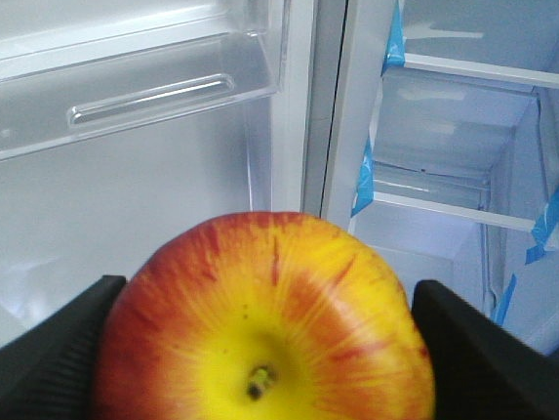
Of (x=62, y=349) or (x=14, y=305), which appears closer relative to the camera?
(x=62, y=349)

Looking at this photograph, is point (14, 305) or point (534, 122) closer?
point (14, 305)

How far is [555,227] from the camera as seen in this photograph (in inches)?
28.03

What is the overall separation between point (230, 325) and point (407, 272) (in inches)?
46.72

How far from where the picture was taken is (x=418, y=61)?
0.55 metres

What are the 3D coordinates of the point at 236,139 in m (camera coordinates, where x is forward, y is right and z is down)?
(0.374, -0.034, -0.055)

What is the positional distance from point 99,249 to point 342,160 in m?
0.23

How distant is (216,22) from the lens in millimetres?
267

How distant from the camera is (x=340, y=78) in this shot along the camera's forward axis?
1.217ft

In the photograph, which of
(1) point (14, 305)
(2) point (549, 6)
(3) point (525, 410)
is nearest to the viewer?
(3) point (525, 410)

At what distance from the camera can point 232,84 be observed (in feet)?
0.80

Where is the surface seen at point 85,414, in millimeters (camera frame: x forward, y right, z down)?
(97, -38, 40)

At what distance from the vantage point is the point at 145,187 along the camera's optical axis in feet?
1.25

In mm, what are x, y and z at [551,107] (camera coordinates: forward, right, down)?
(830, 456, -172)

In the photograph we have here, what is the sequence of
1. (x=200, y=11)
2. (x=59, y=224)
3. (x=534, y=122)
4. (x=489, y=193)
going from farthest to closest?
(x=489, y=193)
(x=534, y=122)
(x=59, y=224)
(x=200, y=11)

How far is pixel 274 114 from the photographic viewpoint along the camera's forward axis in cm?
32.4

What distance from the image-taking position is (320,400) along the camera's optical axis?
8.8 centimetres

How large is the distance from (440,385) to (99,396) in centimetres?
6.6

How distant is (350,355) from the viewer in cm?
8.9

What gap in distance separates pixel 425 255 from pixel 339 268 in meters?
1.21

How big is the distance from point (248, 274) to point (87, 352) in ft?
0.12

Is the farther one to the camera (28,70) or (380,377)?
(28,70)

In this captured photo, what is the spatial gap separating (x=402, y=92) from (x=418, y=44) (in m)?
0.10
